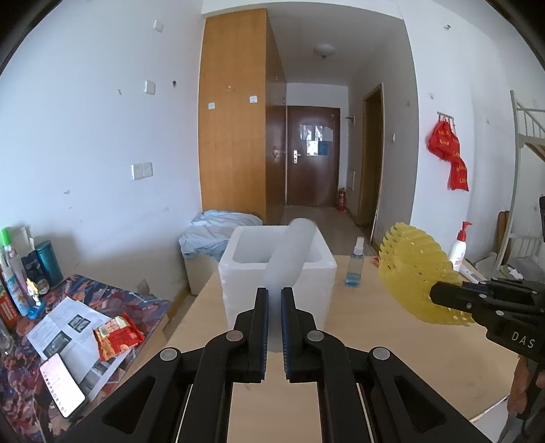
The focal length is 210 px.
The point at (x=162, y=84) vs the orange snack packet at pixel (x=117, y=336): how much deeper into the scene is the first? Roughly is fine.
Around 768mm
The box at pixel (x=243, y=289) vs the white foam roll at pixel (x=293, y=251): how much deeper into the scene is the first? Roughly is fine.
Around 158mm
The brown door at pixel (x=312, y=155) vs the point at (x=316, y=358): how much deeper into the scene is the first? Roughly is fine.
Around 3894mm
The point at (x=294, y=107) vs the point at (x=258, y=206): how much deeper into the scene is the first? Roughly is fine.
Around 1888mm
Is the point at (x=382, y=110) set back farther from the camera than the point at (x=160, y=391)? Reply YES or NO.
YES
